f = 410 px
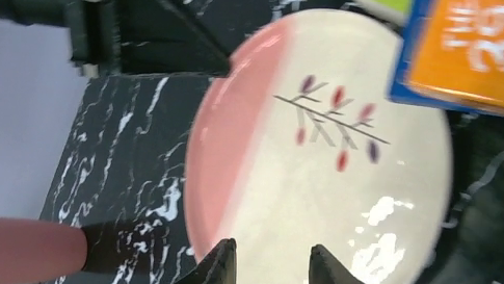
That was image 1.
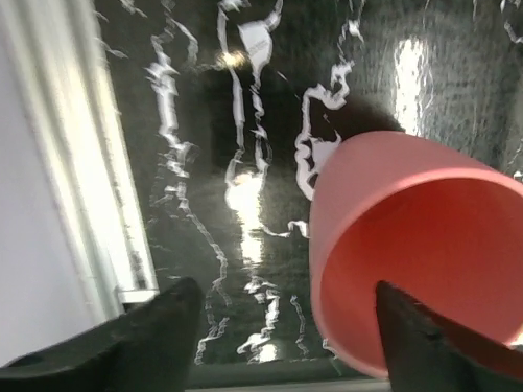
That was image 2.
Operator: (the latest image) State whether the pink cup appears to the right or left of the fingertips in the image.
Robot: right
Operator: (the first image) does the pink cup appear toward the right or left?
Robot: left
